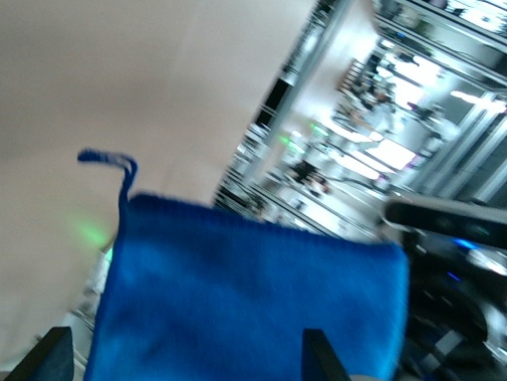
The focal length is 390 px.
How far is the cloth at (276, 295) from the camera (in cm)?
18.5
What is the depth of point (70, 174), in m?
0.657
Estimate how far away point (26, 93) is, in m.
0.480
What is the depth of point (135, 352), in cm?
17.6
